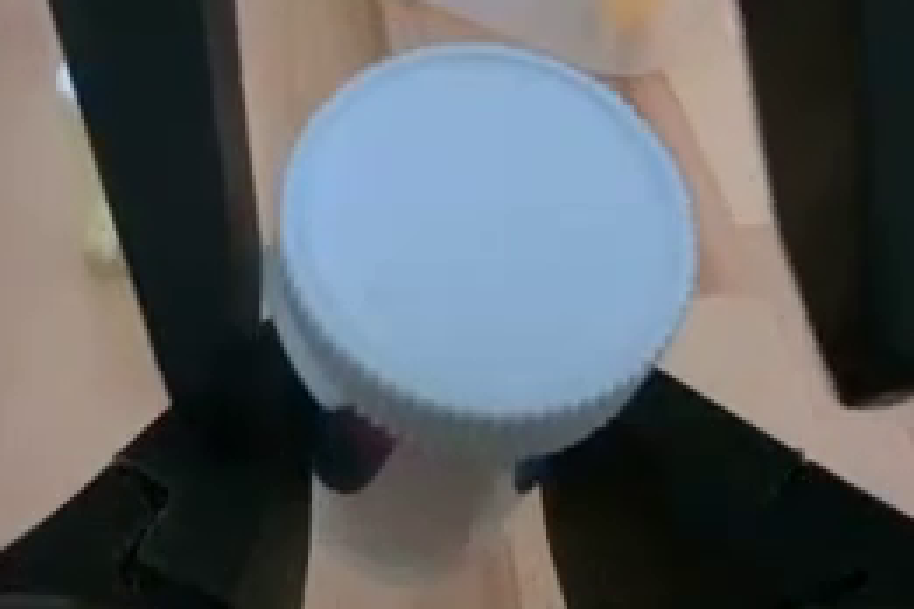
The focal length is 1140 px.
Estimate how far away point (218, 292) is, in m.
0.083
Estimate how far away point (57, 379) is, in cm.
28.0
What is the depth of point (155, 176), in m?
0.083
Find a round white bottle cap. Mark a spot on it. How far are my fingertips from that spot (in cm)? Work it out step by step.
Where the fingertips would meet: at (437, 364), depth ≈ 10.9 cm
Round white bottle cap: at (488, 215), depth ≈ 7.6 cm
Ahead = object depth - fingertip depth = 7.6 - 10.9 = -3.3 cm
Right of the fingertips ≈ 0.0 cm
Down from the fingertips ≈ -1.6 cm
Total distance = √(ahead² + right² + down²) = √((-3.3)² + 0.0² + (-1.6)²) = 3.7 cm
